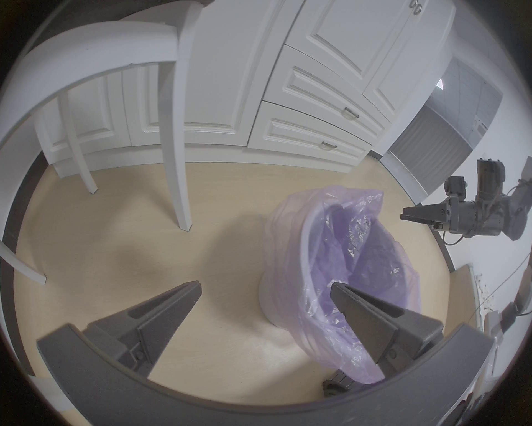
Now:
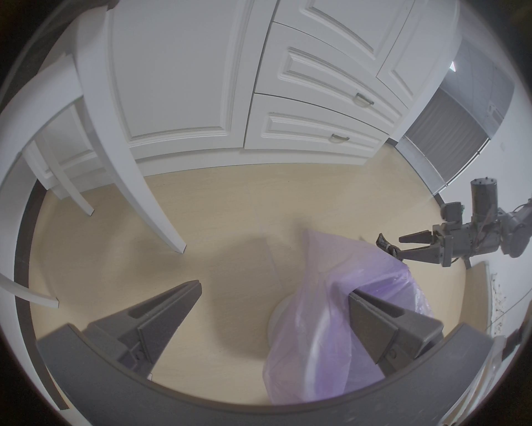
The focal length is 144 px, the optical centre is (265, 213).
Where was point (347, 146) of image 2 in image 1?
[334, 154]
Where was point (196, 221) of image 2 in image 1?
[201, 205]
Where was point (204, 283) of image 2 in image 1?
[207, 259]
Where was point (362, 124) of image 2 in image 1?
[348, 135]
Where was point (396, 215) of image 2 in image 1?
[379, 217]
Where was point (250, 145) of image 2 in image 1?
[253, 145]
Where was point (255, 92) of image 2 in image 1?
[263, 100]
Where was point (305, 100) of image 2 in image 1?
[302, 110]
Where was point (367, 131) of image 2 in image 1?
[353, 141]
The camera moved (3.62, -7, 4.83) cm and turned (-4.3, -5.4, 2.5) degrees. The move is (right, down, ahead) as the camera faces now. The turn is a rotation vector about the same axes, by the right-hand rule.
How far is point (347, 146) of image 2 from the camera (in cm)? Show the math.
Match in image 1: (334, 154)
Lens distortion: too large to triangulate
Depth by eye ≈ 59.1 cm
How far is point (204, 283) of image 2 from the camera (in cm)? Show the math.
Match in image 1: (207, 259)
Lens distortion: too large to triangulate
Depth by eye ≈ 29.7 cm
